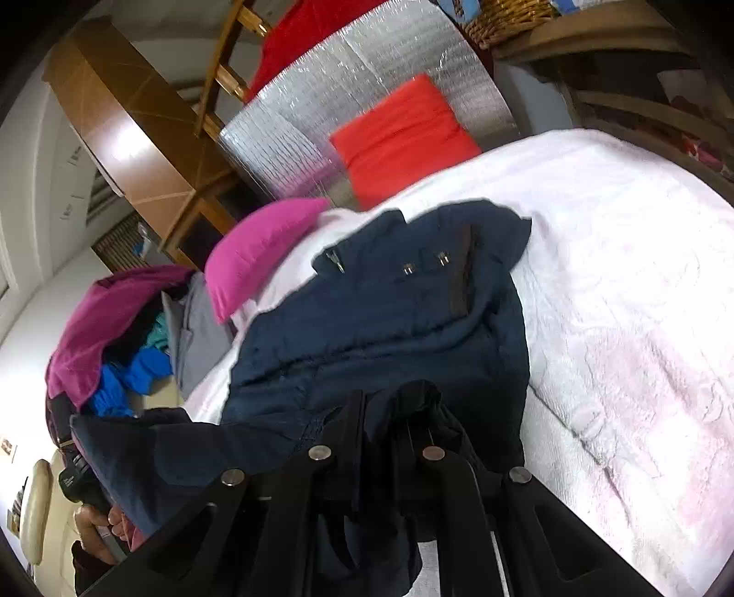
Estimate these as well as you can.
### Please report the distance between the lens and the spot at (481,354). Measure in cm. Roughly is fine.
about 20 cm

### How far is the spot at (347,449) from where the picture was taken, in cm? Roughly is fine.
about 8 cm

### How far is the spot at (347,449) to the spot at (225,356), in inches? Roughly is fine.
about 29 in

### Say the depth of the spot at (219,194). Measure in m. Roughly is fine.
about 0.91 m

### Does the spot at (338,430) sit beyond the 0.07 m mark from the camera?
yes

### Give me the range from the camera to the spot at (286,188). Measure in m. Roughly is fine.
about 1.01 m

